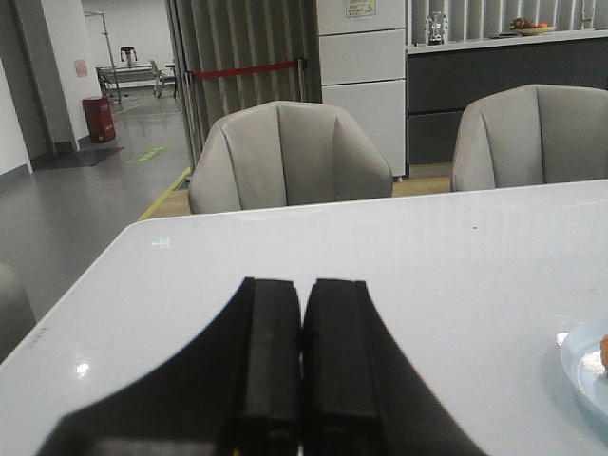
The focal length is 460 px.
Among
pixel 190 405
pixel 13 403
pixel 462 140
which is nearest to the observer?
pixel 190 405

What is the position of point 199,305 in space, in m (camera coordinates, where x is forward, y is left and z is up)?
(0.603, 0.136, -0.127)

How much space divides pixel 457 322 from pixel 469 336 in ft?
0.089

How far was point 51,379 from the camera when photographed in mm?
491

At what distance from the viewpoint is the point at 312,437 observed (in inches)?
2.78

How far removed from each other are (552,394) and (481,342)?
3.37 inches

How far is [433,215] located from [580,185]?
0.313m

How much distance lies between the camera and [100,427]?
6.2 centimetres

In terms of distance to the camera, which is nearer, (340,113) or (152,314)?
(152,314)

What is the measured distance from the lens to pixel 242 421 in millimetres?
71

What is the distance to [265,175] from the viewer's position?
3.899ft

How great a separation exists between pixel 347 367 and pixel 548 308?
52.9 cm

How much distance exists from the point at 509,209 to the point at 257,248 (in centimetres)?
44.0

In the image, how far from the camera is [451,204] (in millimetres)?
862

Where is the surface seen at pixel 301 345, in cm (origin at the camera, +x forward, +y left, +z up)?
(9.3, 0.1, -2.8)

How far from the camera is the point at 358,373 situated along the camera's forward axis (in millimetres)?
80

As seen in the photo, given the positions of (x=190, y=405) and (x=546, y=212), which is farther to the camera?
(x=546, y=212)

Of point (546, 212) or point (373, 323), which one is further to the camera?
point (546, 212)

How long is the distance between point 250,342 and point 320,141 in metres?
1.107

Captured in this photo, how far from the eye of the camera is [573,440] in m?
0.362

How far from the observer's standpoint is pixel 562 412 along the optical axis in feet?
1.277

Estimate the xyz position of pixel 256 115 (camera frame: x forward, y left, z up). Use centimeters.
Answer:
(118.7, 12.4, 23.3)

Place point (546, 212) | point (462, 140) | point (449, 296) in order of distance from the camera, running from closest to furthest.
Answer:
point (449, 296) < point (546, 212) < point (462, 140)
